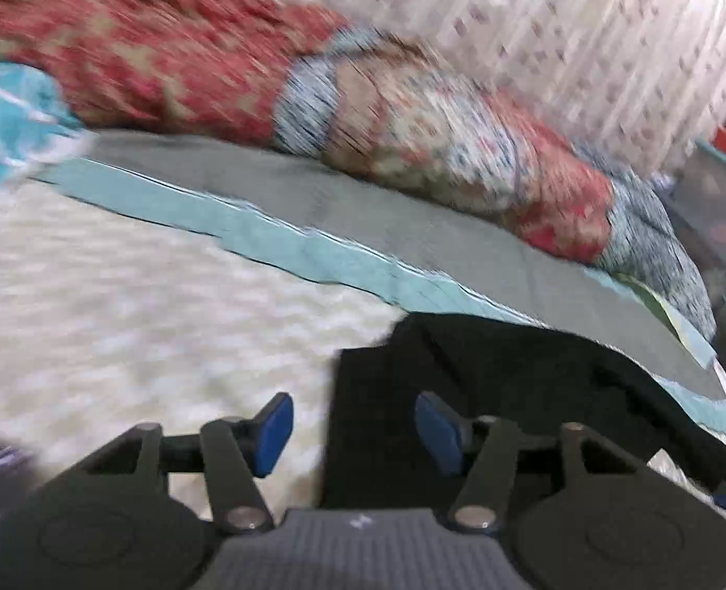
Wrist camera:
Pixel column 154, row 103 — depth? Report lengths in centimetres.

It's 43.4 cm away.

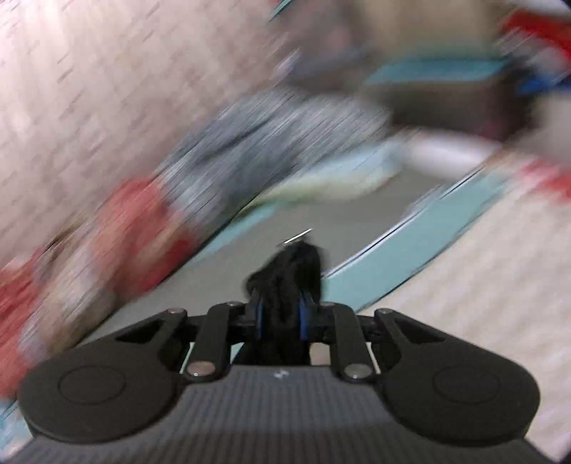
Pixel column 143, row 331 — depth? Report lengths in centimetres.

It's 7.1 cm away.

